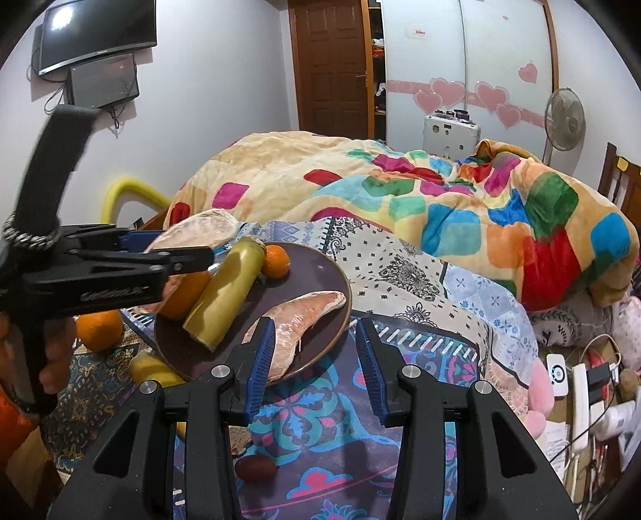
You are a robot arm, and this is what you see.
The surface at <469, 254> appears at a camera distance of 36.5 cm.
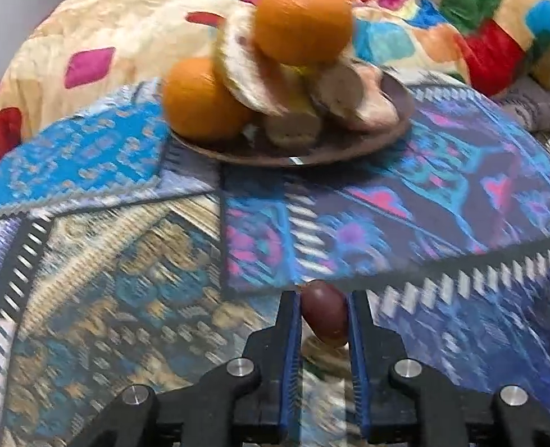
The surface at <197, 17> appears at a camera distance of 54.4 cm.
